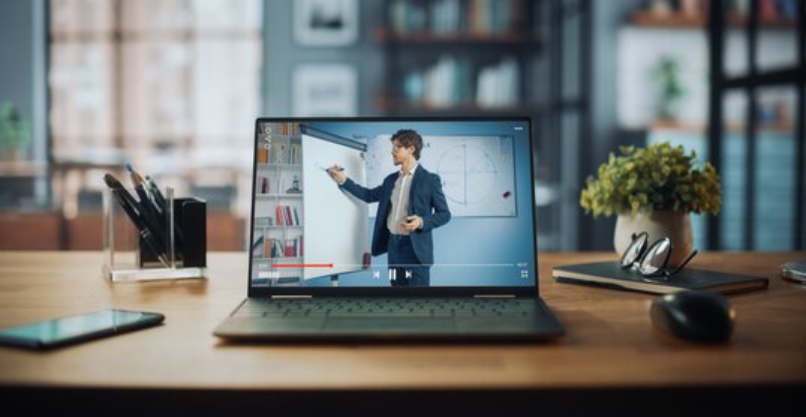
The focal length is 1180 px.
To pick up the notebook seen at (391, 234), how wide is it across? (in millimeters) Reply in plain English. 285 millimeters or so.
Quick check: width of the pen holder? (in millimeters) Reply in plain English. It's about 103 millimeters across.
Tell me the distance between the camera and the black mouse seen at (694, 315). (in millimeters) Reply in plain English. About 1013 millimeters.
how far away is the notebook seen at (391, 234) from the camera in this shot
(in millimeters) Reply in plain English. 1178 millimeters.
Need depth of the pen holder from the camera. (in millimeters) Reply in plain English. Around 1329 millimeters.
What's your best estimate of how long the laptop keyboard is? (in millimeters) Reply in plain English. I'd put the laptop keyboard at 283 millimeters.
